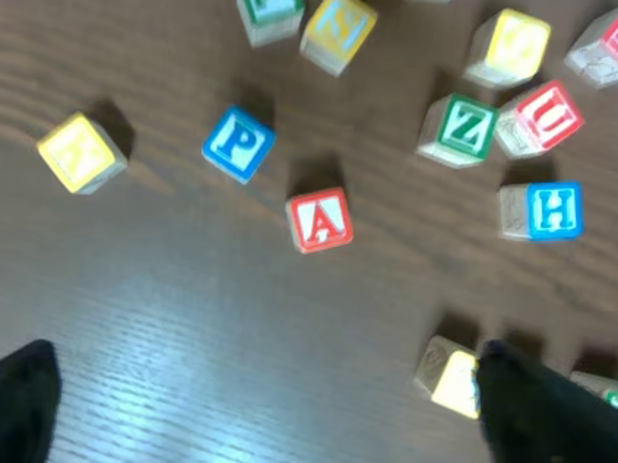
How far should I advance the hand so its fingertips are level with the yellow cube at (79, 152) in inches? 6.5 in
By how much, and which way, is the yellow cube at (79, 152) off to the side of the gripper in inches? left 3.8 in
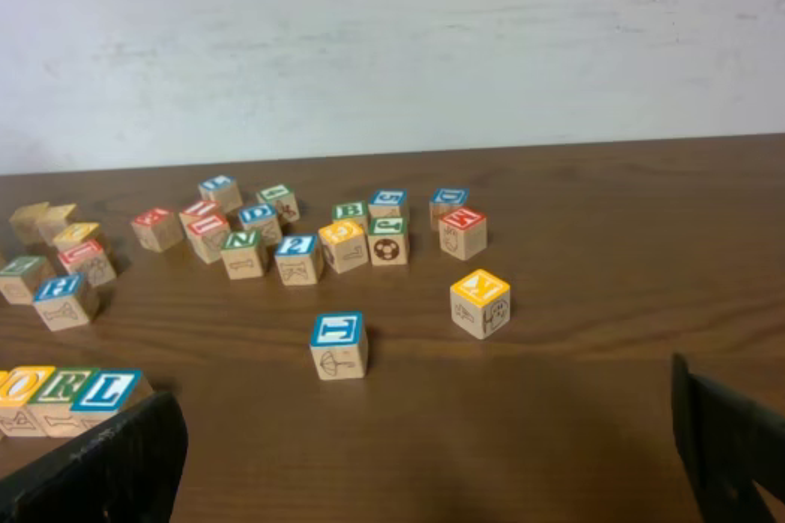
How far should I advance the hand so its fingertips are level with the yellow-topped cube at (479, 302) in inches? 8.0 in
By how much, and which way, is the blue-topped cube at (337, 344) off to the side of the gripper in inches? left 2.0 in
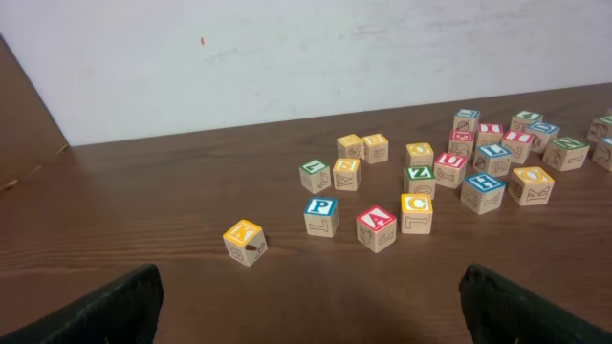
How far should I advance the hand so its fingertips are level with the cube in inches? 6.8 in
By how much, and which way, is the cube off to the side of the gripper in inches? right 2.6 in
